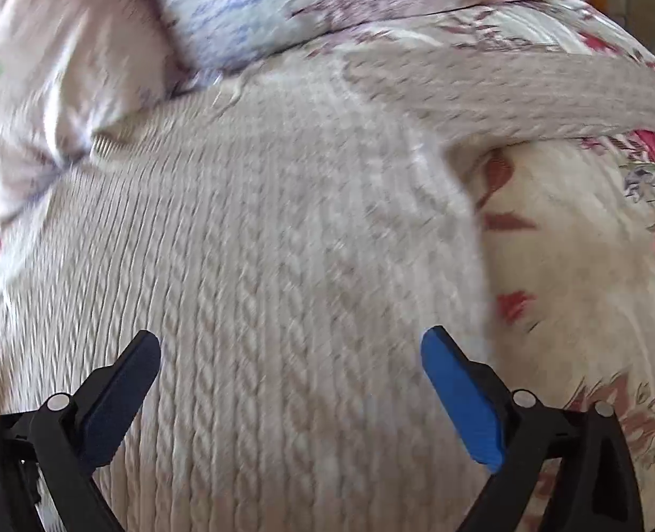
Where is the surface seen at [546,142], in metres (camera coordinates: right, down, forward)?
(0.141, -0.072, 0.163)

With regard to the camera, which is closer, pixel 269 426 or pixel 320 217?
pixel 269 426

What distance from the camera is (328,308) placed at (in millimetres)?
159

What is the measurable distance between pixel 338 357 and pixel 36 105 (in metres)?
0.431

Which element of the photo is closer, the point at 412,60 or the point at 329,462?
the point at 329,462

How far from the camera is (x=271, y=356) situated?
156 mm

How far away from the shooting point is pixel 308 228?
0.185 meters

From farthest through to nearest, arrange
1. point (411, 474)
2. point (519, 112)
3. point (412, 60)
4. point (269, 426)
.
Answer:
1. point (412, 60)
2. point (519, 112)
3. point (269, 426)
4. point (411, 474)

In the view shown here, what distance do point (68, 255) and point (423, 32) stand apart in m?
0.418

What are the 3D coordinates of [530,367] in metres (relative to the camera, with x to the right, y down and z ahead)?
(0.089, 0.046, 0.119)

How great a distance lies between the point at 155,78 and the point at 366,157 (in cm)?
27.2

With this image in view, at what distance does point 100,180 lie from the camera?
302 millimetres

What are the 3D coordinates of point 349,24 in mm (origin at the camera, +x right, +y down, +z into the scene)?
(31, -250, 277)

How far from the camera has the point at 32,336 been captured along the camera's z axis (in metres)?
0.216

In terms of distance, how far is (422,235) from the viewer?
0.156 m

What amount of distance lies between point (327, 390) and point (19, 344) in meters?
0.322

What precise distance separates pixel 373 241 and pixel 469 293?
0.184 feet

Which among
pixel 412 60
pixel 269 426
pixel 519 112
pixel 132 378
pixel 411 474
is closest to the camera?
pixel 132 378

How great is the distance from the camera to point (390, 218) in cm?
16.9

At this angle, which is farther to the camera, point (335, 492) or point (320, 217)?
point (320, 217)

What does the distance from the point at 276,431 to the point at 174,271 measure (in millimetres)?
123

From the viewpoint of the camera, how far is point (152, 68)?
0.276 meters

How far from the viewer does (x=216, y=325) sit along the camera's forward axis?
0.173 metres
